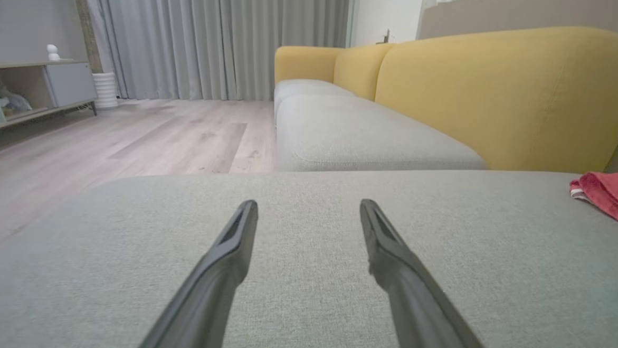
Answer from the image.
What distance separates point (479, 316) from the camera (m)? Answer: ~0.191 metres
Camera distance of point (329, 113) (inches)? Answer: ~39.2 inches
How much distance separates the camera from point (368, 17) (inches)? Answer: ~103.9 inches
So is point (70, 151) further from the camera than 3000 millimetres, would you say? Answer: No
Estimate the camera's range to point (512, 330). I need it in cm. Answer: ~18.1 centimetres
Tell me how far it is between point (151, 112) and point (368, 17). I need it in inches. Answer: ~94.4 inches
